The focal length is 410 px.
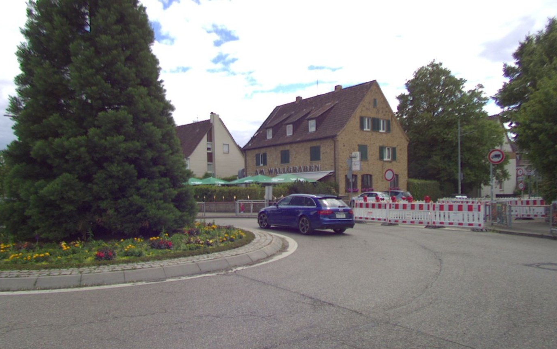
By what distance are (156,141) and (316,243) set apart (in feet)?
18.3

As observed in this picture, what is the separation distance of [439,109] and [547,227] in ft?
125

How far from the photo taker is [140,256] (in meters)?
8.62

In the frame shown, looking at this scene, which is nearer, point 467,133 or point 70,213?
point 70,213

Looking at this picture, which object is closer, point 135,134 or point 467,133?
point 135,134

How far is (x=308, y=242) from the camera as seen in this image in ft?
40.6

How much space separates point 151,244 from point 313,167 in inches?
1260

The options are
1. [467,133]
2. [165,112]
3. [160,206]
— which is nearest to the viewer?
[160,206]

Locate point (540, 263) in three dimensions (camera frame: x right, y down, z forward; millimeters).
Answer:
(5453, 1810, 8940)

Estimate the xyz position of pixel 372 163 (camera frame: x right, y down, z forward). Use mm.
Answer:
(9334, -1052, 41695)

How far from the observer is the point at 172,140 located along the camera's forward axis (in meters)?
11.8

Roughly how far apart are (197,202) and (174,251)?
3.62m

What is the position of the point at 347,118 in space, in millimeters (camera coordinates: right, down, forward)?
(6510, -5160, 39818)

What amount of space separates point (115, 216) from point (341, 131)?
99.9ft

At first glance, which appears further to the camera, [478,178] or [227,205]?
[478,178]

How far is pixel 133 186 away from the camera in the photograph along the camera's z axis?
10.8m

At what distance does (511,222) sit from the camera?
1558 cm

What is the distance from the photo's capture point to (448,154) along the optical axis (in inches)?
1963

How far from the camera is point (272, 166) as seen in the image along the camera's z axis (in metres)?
45.5

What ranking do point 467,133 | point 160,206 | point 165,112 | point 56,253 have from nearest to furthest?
point 56,253
point 160,206
point 165,112
point 467,133

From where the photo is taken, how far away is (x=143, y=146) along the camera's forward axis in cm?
1083

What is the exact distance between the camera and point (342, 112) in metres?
41.3

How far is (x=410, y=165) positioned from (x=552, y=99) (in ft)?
125
